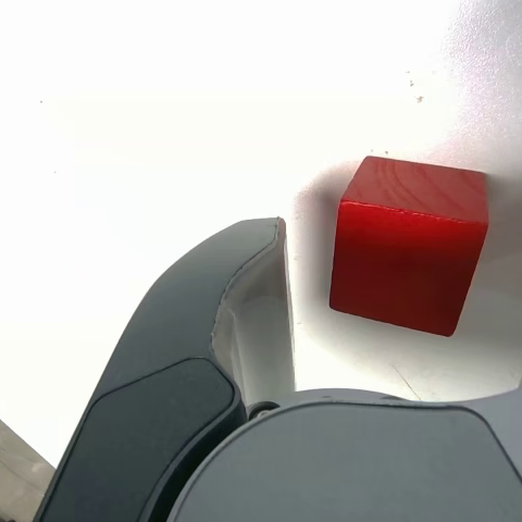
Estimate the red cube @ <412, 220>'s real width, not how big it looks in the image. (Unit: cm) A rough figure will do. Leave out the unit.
4
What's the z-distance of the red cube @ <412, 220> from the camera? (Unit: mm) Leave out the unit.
117
